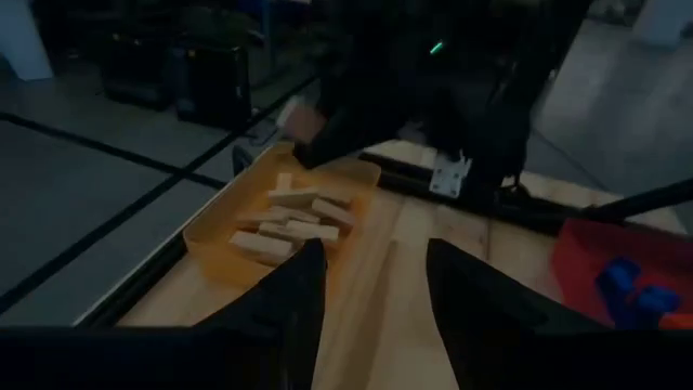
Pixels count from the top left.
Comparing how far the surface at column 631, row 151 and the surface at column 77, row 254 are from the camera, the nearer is the surface at column 77, row 254.
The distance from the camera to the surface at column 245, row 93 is 2.29 m.
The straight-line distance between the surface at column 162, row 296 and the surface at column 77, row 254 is 1.39 m.
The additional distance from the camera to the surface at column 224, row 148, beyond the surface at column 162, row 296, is 1.78 m.
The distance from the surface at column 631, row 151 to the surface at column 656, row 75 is 2.29 m.
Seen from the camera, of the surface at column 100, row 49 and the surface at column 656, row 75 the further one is the surface at column 656, row 75.
